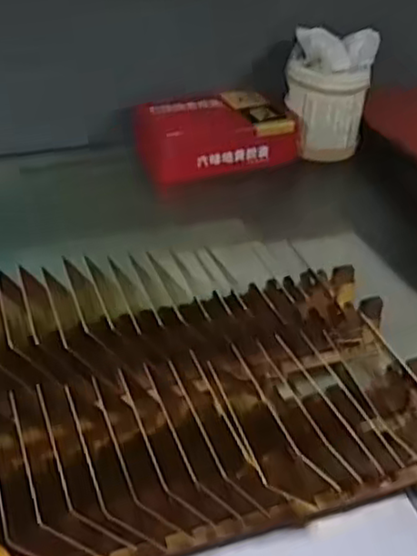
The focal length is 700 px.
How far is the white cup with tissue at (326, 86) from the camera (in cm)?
81.0
